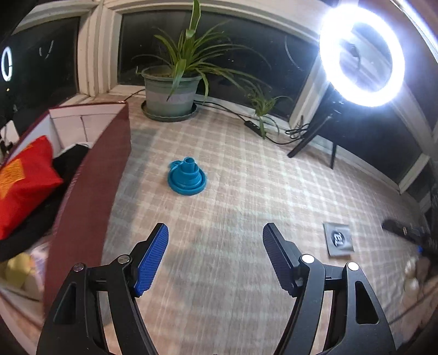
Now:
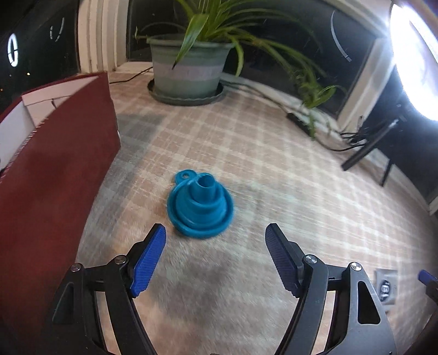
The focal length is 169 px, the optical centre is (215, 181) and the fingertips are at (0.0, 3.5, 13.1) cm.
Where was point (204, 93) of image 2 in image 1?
[183, 112]
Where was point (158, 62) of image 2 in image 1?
[151, 91]
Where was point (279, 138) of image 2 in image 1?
[237, 139]
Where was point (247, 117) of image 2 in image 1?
[214, 127]
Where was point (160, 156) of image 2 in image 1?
[159, 154]
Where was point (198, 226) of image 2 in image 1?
[187, 187]
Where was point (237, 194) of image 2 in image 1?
[208, 172]
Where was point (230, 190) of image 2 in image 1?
[203, 170]
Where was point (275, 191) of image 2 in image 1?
[232, 170]
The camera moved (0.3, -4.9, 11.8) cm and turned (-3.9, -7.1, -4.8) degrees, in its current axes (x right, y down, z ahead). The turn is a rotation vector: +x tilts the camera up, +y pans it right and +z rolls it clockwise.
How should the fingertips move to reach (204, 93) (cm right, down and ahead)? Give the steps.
Match in image 1: (183, 112)
Lens distortion: too large to triangulate
Estimated depth: about 26.7 cm
Right of the camera: about -1.9 cm
Down from the camera: about -15.5 cm
From the fingertips = (right, down, depth) - fingertips = (-1.9, -15.5, 26.7) - (0.0, 3.5, 13.1) = (-1.9, -19.0, 13.6) cm
Would the fingertips close on that exact spot? no
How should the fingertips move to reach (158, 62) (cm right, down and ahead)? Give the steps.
Match in image 1: (151, 91)
Lens distortion: large, but it mostly cancels out here
With the camera's turn undone = (151, 91) rotated by (3.9, 7.1, 4.8) degrees = (180, 75)
Disparity in x = 180 - 158 = 22 px
Pixels from centre = 180 - 215 = -35 px
Depth = (focal length * move right - pixels from centre * move ahead) / disparity = (169 * 0.3 - (-35) * 11.8) / 22 = (50.7 - (-413)) / 22 = 463.7 / 22 = 21.1 cm
Right of the camera: about -9.3 cm
Down from the camera: about -19.4 cm
From the fingertips = (right, down, depth) - fingertips = (-9.3, -19.4, 21.1) - (0.0, 3.5, 13.1) = (-9.3, -22.9, 8.0) cm
Would the fingertips close on that exact spot? no
